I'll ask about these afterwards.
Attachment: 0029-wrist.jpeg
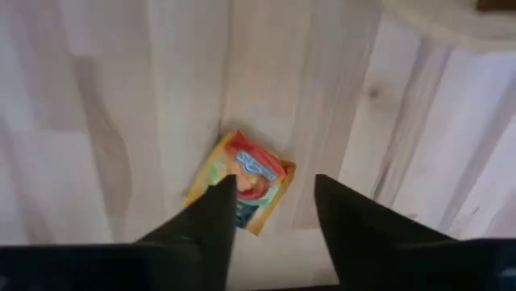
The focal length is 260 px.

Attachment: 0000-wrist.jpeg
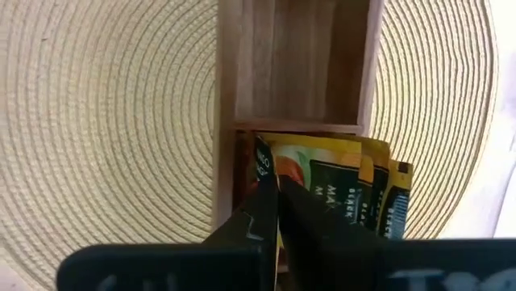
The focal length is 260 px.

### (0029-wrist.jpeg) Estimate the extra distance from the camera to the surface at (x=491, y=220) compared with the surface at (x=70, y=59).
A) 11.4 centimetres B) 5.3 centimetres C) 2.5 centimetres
A

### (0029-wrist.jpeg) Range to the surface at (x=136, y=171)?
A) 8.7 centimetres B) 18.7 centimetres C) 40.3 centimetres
B

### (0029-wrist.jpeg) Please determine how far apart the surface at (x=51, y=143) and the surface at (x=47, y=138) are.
0.4 centimetres

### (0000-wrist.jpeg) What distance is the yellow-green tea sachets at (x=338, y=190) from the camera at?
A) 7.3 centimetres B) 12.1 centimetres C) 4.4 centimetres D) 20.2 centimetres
B

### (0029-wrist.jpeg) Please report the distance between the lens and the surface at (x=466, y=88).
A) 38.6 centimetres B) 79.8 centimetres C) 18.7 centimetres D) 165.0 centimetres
C

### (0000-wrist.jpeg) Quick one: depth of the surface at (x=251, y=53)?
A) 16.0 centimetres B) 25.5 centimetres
A

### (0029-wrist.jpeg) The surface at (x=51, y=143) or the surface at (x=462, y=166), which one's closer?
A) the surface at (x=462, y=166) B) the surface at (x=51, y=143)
B

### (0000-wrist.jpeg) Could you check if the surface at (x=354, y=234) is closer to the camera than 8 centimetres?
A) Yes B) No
A

